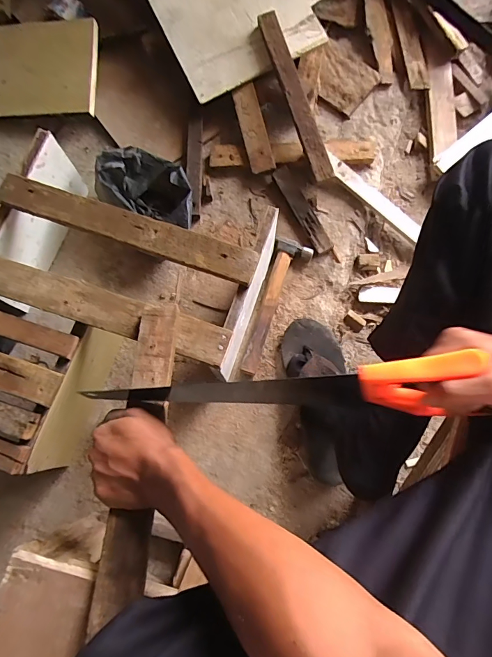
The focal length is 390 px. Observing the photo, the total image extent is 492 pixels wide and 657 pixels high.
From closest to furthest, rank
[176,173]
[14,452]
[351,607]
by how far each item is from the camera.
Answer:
1. [351,607]
2. [14,452]
3. [176,173]

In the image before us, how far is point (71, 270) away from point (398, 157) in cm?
67.8

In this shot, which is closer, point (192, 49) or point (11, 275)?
point (11, 275)

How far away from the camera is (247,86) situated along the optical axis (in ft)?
2.407

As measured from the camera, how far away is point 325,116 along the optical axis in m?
0.782

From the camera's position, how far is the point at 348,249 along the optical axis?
2.378 feet

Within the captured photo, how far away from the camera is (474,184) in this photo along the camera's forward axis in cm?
46.0

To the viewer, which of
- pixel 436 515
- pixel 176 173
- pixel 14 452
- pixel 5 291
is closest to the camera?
pixel 436 515

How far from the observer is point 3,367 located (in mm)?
503

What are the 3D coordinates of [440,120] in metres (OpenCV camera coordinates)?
(0.394, -0.421, 0.787)

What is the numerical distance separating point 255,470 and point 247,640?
1.300ft

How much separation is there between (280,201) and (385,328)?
0.326 metres

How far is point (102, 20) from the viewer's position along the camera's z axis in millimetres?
795

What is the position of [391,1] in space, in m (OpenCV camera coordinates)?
(0.296, -0.664, 0.792)

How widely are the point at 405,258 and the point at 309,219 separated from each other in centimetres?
20.5

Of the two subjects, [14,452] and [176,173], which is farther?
[176,173]

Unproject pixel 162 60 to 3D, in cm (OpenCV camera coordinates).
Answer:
(-15.9, -50.9, 74.5)

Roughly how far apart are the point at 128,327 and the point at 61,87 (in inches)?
22.37

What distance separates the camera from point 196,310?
684 millimetres

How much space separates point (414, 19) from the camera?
78.1cm

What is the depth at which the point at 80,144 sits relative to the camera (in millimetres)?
782

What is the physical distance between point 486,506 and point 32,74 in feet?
3.295
